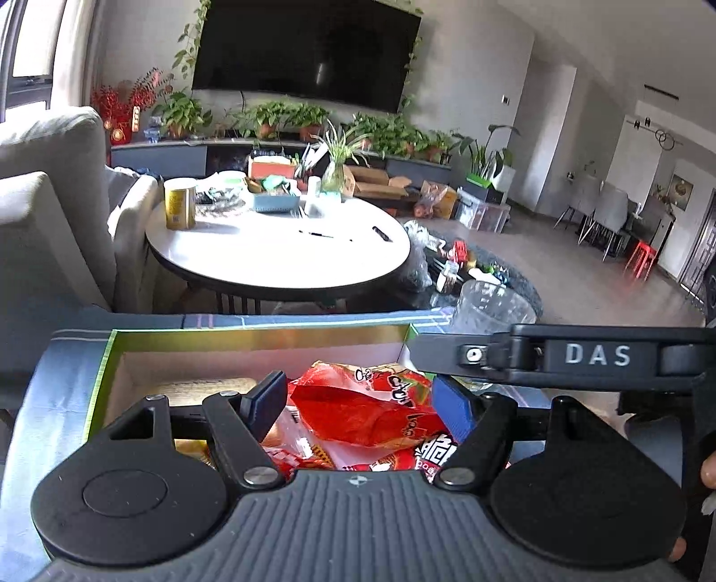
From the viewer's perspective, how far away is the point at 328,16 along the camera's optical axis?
1.581 meters

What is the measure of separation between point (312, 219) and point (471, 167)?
2.206m

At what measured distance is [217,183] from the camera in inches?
34.56

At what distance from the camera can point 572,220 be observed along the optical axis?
3603 millimetres

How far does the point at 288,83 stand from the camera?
179.0 cm

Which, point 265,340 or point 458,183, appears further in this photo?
point 458,183

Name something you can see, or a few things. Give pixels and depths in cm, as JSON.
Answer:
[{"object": "green-edged box", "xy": [251, 334], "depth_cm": 24.1}, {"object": "snack bag", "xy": [372, 417], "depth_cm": 18.6}]

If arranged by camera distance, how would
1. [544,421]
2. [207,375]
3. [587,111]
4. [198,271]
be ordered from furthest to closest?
[587,111] → [198,271] → [207,375] → [544,421]

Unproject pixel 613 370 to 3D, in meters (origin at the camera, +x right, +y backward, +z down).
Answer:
(0.066, -0.066, 0.018)

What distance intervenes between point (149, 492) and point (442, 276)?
32.03 inches

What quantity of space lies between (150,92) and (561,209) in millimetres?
4413

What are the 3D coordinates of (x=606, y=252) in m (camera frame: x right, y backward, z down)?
(2.774, -2.952, -0.516)

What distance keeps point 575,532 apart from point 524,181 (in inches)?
164.74

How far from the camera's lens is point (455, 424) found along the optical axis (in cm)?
10.6

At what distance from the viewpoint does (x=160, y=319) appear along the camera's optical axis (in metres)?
0.313

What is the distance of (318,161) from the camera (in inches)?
42.58

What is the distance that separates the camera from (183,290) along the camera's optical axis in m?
1.044

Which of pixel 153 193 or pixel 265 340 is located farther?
pixel 153 193
